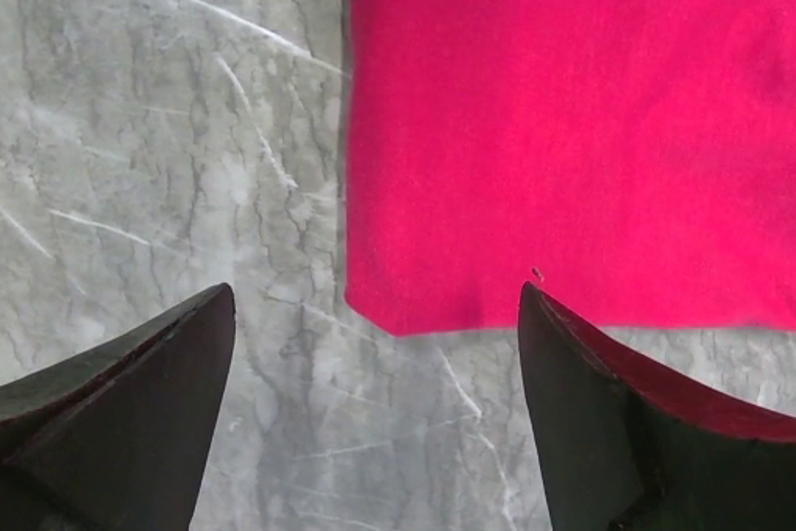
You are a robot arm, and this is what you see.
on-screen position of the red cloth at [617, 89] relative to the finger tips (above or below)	above
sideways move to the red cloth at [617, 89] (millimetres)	right 73
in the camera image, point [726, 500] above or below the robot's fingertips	below
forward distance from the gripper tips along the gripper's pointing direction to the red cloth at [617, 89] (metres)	0.072
